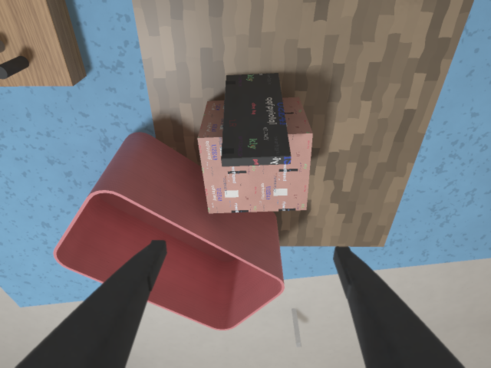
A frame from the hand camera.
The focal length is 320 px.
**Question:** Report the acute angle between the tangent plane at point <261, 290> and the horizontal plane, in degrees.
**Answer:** 90 deg

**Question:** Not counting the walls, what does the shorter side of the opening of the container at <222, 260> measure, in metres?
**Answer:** 0.139 meters

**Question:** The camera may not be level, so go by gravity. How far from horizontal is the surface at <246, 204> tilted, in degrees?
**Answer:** 0 deg

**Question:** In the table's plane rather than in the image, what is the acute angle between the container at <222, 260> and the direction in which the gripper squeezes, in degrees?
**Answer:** 37 deg

